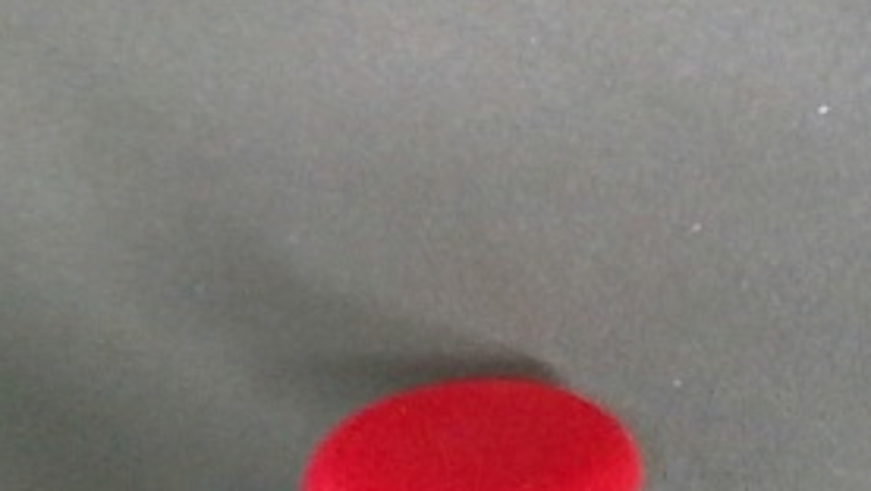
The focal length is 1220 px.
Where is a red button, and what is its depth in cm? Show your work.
Pixel: (463, 486)
Opposite edges: (303, 484), (639, 484)
Span in pixels = 639 - 303 = 336 px
Actual span ≈ 3.8 cm
Distance = focal length * actual span / span in pixels = 1220 * 3.8 / 336 = 13.8 cm
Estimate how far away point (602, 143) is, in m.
0.147
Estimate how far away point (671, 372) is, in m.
0.158
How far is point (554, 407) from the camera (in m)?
0.147
